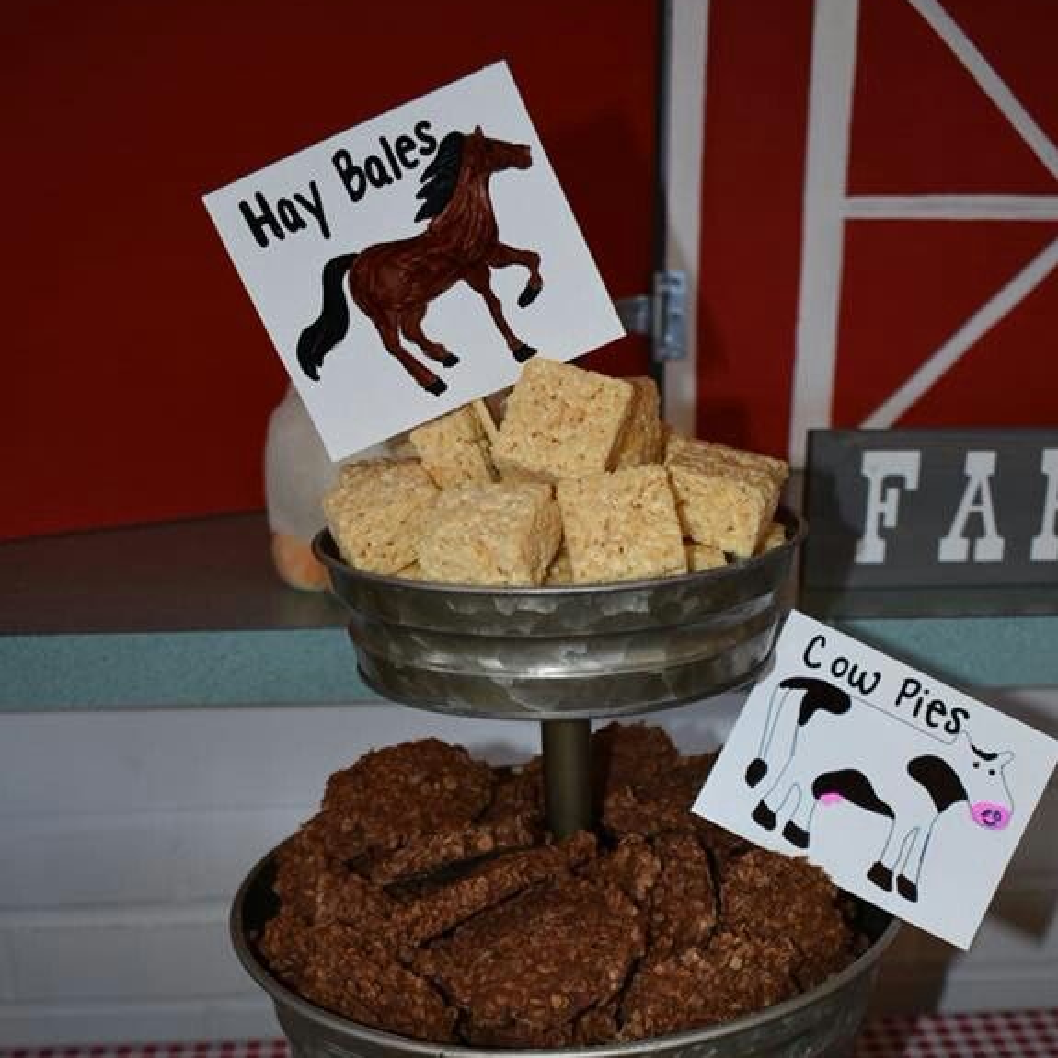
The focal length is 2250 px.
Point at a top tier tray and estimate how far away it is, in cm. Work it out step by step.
Position in the image: (565, 637)
Edge pixels: (356, 644), (775, 630)
Span in the image = √((775 − 356)² + (644 − 630)²) = 419 px
True span ≈ 18.3 cm
Distance from the camera = focal length × true span / span in the image = 2250 × 18.3 / 419 = 98.3 cm
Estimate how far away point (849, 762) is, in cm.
111.1
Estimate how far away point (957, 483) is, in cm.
136.5
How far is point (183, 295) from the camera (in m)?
1.49
